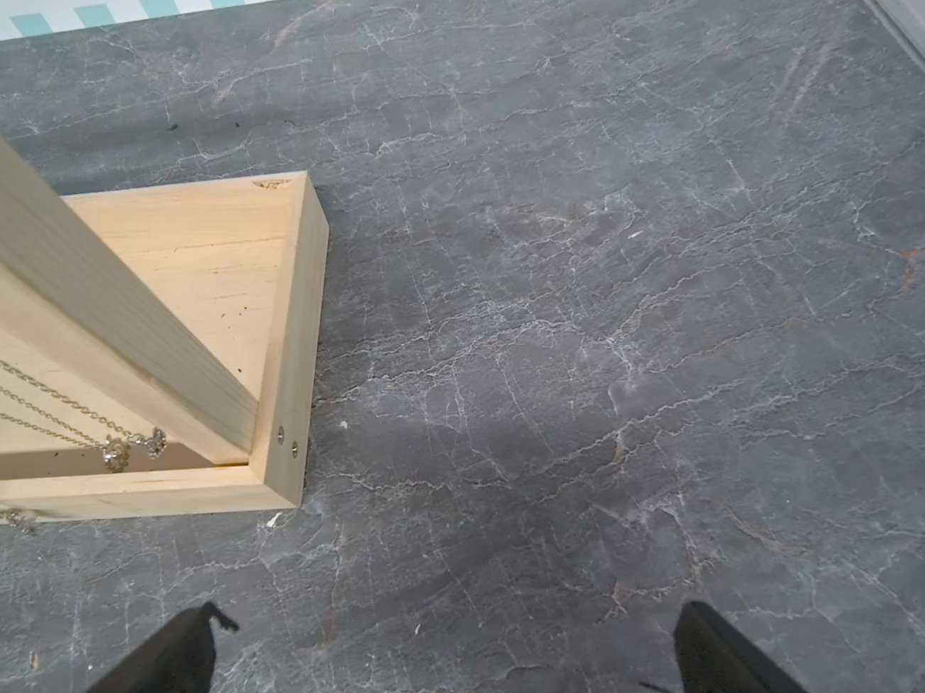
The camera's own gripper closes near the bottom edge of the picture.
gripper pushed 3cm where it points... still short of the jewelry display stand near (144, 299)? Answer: yep
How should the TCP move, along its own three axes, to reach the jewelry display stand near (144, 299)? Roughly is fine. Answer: left: 0.08m; up: 0.05m; forward: 0.06m
